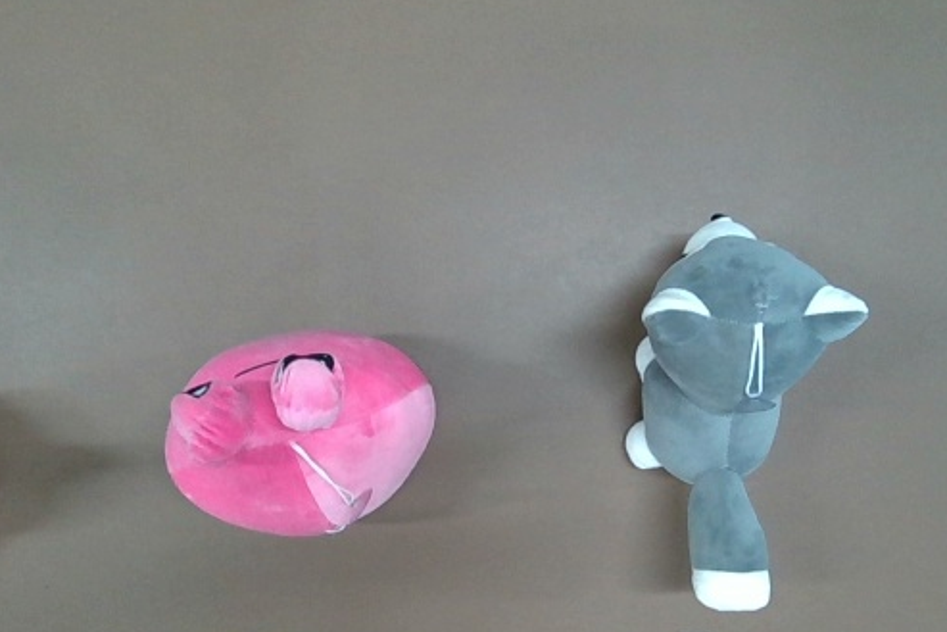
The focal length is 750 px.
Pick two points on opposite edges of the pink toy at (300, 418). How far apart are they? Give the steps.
Actual size ≈ 13.6 cm
Edges: (300, 335), (300, 534)
Size in the image = 534 − 335 = 199 px
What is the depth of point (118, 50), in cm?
59.4
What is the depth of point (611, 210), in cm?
59.9
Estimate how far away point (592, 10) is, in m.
0.59
